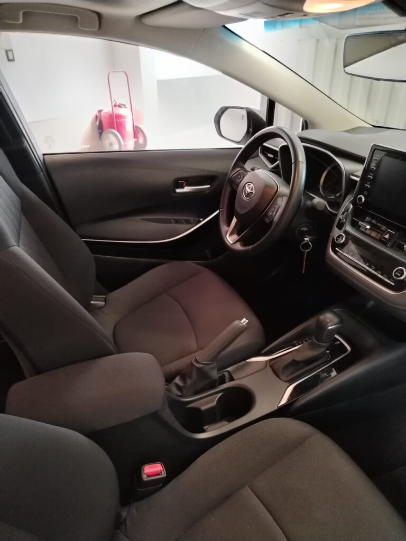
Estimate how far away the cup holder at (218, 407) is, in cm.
85.0
